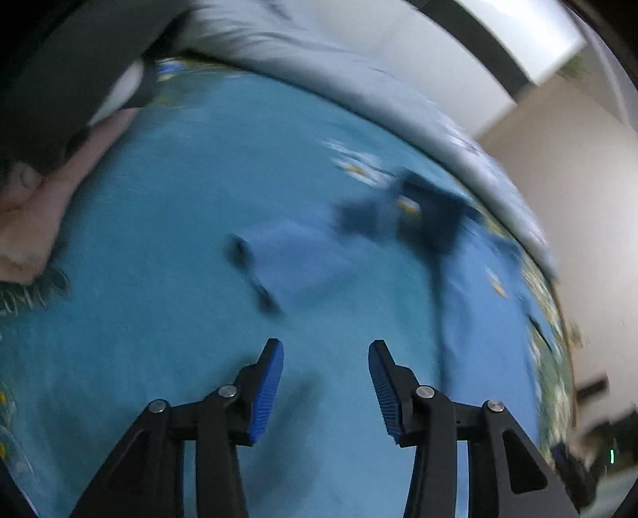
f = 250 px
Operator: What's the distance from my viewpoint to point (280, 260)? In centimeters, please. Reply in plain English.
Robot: It's roughly 16.6 centimetres from the lens.
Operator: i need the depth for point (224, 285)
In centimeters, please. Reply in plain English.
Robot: Roughly 13.8 centimetres from the viewpoint.
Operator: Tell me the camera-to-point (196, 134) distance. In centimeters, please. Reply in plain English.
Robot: I'd estimate 17.9 centimetres.
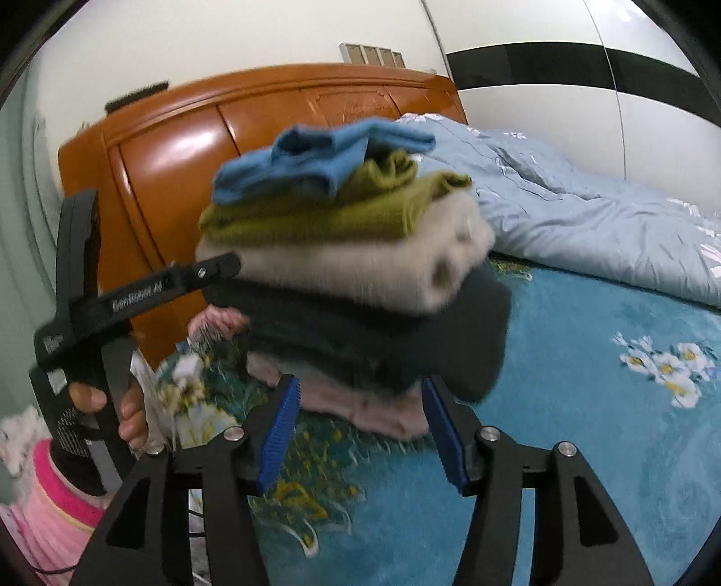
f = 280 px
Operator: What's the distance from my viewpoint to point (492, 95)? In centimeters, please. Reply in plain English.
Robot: It's roughly 115.8 centimetres from the lens.
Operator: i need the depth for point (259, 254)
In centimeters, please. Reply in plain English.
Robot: Roughly 23.9 centimetres from the viewpoint.
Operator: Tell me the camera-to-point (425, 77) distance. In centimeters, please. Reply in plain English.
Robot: I'd estimate 92.5 centimetres.
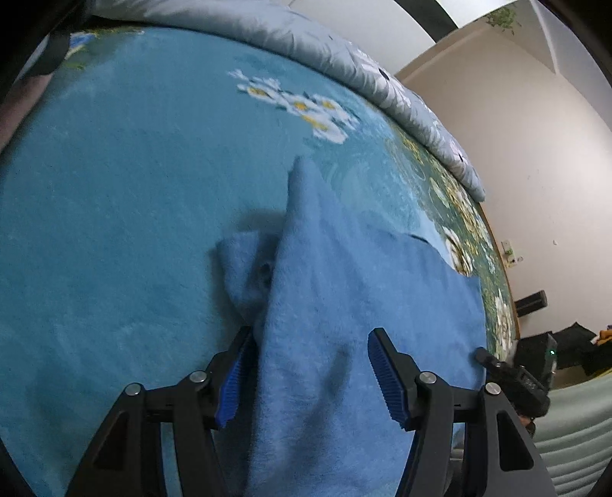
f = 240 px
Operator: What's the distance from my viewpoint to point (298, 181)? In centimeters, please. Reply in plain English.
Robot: It's roughly 14.4 centimetres from the lens.
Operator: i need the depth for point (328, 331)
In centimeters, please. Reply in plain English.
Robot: Roughly 12.3 centimetres from the viewpoint.
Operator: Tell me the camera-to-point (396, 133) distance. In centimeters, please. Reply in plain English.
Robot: I'd estimate 46.9 centimetres.
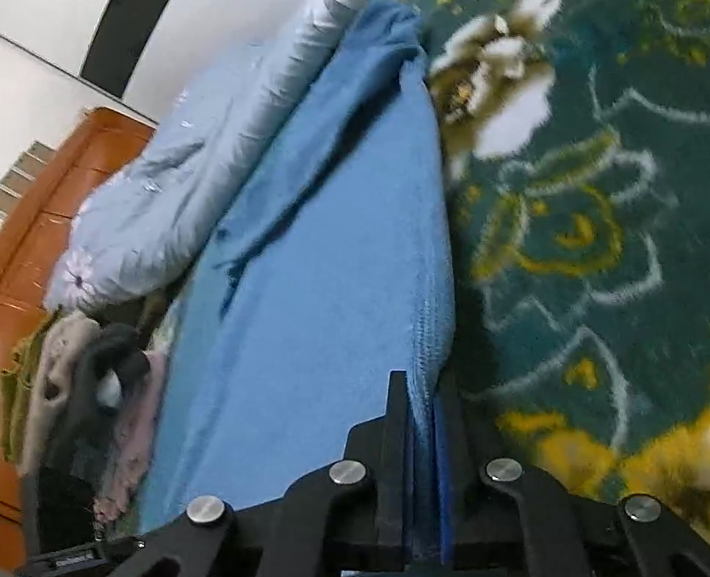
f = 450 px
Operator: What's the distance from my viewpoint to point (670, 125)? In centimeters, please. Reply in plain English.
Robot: It's roughly 10.7 centimetres from the lens.
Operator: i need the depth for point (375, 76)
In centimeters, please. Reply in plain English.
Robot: Roughly 30.7 centimetres from the viewpoint.
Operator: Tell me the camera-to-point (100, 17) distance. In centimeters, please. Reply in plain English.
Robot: I'd estimate 155.6 centimetres.
